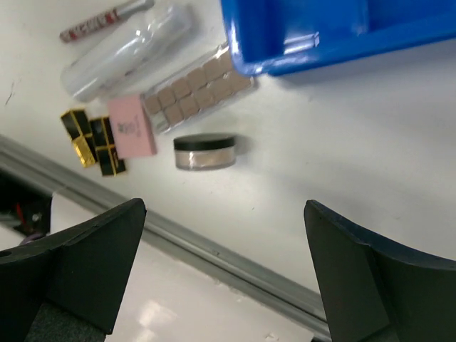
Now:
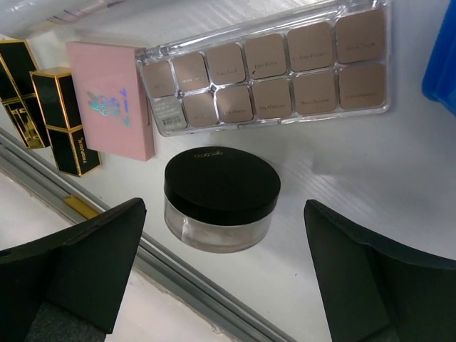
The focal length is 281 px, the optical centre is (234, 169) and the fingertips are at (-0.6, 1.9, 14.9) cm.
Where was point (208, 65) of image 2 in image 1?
[173, 90]
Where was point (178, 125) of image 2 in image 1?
[164, 126]
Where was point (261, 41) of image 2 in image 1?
[193, 72]
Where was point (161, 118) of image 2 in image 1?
[156, 125]
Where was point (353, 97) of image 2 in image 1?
[237, 84]
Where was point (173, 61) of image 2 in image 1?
[158, 93]
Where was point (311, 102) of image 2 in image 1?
[221, 93]
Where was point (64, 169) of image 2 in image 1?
[105, 173]
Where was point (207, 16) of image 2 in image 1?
[170, 69]
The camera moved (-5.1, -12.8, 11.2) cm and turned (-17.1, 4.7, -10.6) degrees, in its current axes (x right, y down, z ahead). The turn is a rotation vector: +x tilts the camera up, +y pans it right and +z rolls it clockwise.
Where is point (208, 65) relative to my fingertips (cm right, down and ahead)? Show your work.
In image 1: (173, 90)
Lens distortion: small
With the camera's turn undone = (173, 90) rotated by (17.1, -4.7, 10.6) degrees = (164, -30)
Parallax in y = -30 - 65 = -95 px
Pixels from centre = -30 - 169 = -199 px
Depth = (focal length * move down - pixels from centre * move ahead) / parallax = (281 * (-12.8) - (-199) * 11.2) / (-95) = (-3596.8 - (-2228.8)) / (-95) = -1368 / (-95) = 14.4 cm
Right of the camera = (x - centre x) * depth / focal length = (208 - 234) * 14.4 / 281 = -1.3 cm
Down from the camera = (y - centre y) * depth / focal length = (65 - 169) * 14.4 / 281 = -5.3 cm
From the fingertips = (right, down, depth) - fingertips = (-1.3, -5.3, 14.4) - (-0.6, 1.9, 14.9) = (-0.7, -7.2, -0.5) cm
Between the fingers? no
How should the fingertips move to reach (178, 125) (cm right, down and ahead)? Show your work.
In image 1: (164, 126)
Lens distortion: small
With the camera's turn undone = (164, 126) rotated by (17.1, -4.7, 10.6) degrees = (149, 14)
Parallax in y = 14 - 125 = -111 px
Pixels from centre = 14 - 169 = -155 px
Depth = (focal length * move down - pixels from centre * move ahead) / parallax = (281 * (-12.8) - (-155) * 11.2) / (-111) = (-3596.8 - (-1736)) / (-111) = -1860.8 / (-111) = 16.8 cm
Right of the camera = (x - centre x) * depth / focal length = (178 - 234) * 16.8 / 281 = -3.3 cm
Down from the camera = (y - centre y) * depth / focal length = (125 - 169) * 16.8 / 281 = -2.6 cm
From the fingertips = (right, down, depth) - fingertips = (-3.3, -2.6, 16.8) - (-0.6, 1.9, 14.9) = (-2.7, -4.5, 1.9) cm
Between the fingers? no
